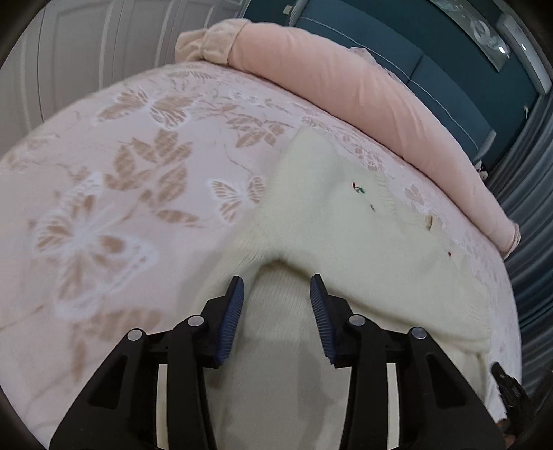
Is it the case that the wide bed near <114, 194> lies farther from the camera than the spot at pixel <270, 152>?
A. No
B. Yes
A
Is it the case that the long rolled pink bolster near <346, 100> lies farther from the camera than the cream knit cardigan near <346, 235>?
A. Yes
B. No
A
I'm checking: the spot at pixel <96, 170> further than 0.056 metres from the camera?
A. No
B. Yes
B
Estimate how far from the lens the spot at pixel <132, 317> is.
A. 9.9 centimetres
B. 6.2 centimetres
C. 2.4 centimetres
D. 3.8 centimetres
A
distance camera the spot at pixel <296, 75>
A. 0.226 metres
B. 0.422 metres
B
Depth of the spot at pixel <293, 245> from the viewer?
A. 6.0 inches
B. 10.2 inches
A
